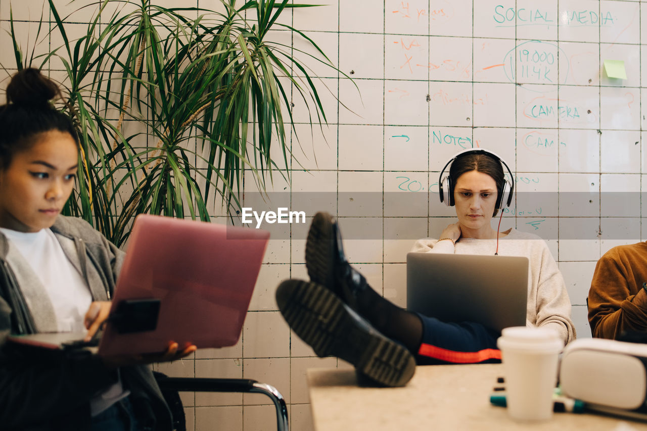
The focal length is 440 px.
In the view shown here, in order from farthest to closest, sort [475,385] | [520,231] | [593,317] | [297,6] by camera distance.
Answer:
[520,231], [297,6], [593,317], [475,385]

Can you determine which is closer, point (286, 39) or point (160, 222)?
point (160, 222)

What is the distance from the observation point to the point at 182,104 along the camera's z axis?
62.9 inches

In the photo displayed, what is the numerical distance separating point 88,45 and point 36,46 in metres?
0.48

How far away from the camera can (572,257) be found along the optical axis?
2199mm

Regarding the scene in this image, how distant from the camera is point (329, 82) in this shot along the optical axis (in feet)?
6.78

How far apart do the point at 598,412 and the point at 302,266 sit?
1497 millimetres

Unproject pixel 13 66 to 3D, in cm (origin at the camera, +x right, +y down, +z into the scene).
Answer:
(-138, -66, 196)

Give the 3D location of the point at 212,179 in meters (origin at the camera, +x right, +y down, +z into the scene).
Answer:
(-0.51, -0.16, 2.02)

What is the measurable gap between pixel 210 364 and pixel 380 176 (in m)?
1.17

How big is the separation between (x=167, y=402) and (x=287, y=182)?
3.66 feet

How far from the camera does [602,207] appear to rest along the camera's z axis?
7.31ft

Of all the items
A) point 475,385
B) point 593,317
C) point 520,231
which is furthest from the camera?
point 520,231

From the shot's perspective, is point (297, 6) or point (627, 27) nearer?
point (297, 6)

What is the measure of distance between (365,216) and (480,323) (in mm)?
1009

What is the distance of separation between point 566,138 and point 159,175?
1909 millimetres

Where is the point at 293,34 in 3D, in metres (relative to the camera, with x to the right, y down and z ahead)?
(-0.14, -0.84, 2.04)

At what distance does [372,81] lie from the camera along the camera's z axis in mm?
2084

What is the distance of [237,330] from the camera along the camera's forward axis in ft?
3.47

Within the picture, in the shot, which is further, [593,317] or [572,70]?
[572,70]

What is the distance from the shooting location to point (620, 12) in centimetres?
222

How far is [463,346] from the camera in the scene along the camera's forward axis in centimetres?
105

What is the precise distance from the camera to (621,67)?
87.0 inches
